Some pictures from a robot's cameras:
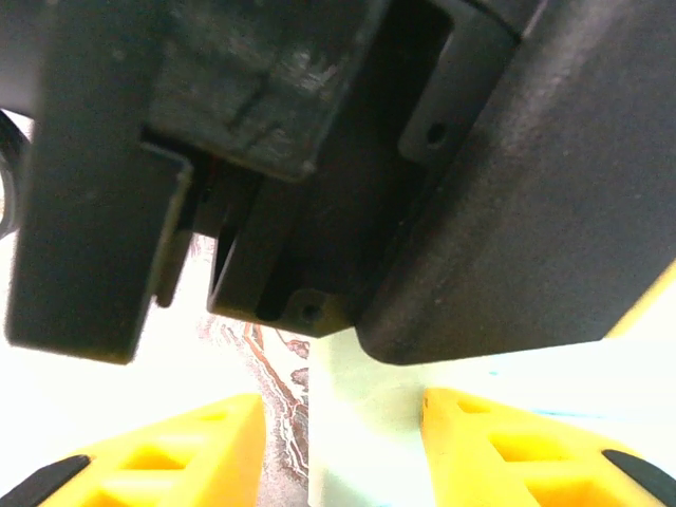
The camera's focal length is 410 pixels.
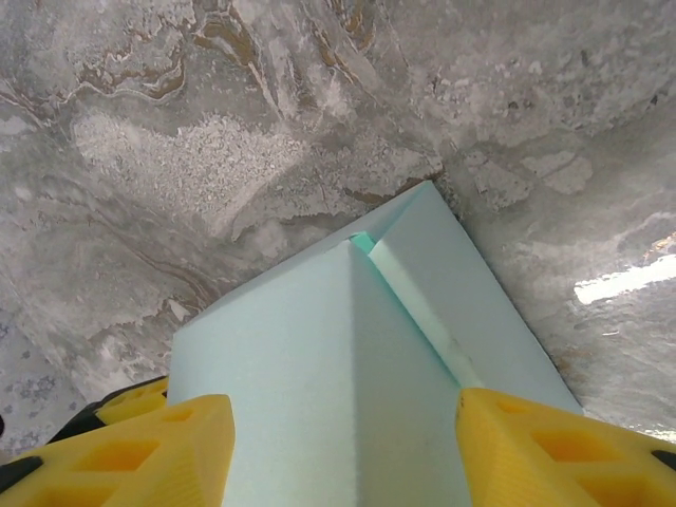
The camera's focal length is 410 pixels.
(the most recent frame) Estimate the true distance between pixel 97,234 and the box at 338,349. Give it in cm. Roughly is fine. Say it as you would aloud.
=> twenty-seven centimetres
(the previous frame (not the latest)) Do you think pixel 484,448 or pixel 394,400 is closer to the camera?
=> pixel 484,448
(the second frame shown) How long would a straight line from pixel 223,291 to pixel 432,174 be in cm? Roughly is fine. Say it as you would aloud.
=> sixteen centimetres
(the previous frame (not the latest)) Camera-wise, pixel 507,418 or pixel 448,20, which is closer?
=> pixel 448,20
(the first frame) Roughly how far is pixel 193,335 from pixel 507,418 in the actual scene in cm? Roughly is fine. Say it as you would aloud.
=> eleven centimetres
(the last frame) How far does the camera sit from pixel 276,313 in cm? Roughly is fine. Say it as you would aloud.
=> thirteen centimetres
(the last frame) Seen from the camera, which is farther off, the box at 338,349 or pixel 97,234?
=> pixel 97,234
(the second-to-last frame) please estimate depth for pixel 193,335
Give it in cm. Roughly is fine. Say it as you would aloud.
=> fifteen centimetres
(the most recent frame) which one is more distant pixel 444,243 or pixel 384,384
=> pixel 444,243
